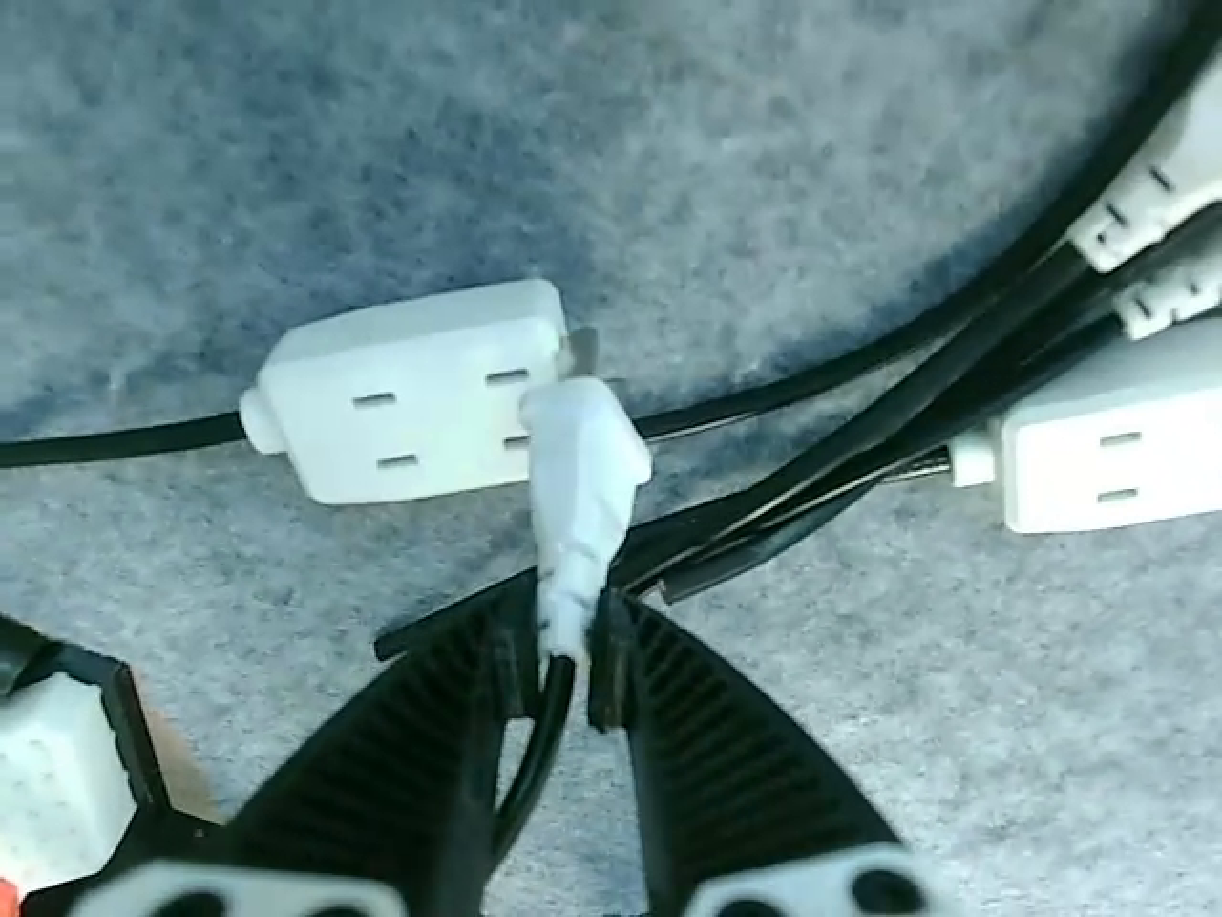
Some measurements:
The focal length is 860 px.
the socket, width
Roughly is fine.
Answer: About 3cm
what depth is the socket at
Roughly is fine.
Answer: About 14cm
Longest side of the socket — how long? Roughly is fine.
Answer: About 6cm
